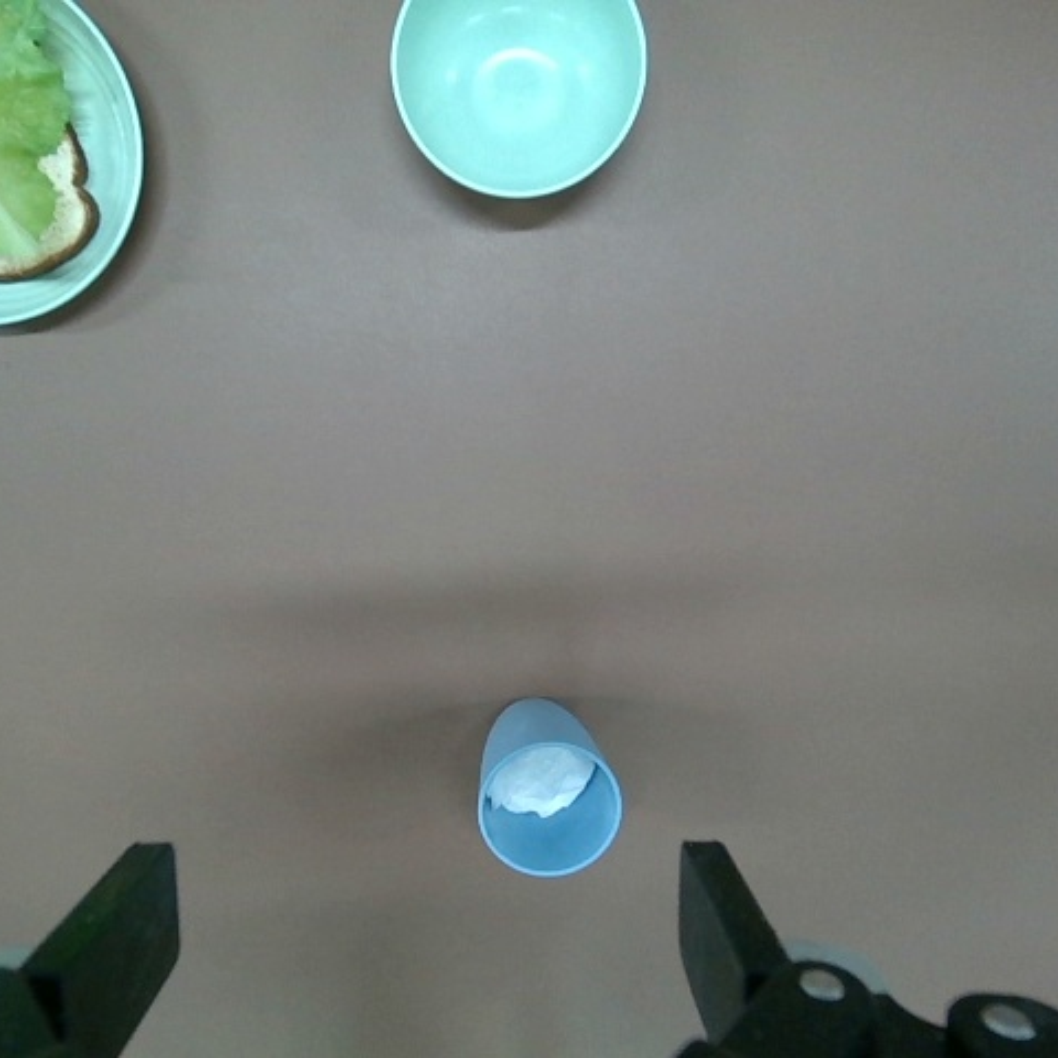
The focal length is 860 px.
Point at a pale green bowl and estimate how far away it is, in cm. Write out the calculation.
Location: (519, 93)
Opposite edges: (395, 99), (640, 99)
Size in pixels = 640 − 395 = 245 px
Actual size ≈ 13.5 cm
Distance from the camera = focal length × actual size / size in pixels = 860 × 13.5 / 245 = 47.4 cm
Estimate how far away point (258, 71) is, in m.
0.499
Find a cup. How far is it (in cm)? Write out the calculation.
Location: (563, 843)
Opposite edges: (551, 702), (551, 876)
Size in pixels = 876 − 702 = 174 px
Actual size ≈ 10.4 cm
Distance from the camera = focal length × actual size / size in pixels = 860 × 10.4 / 174 = 51.4 cm
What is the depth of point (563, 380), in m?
0.532
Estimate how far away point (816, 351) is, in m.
0.531
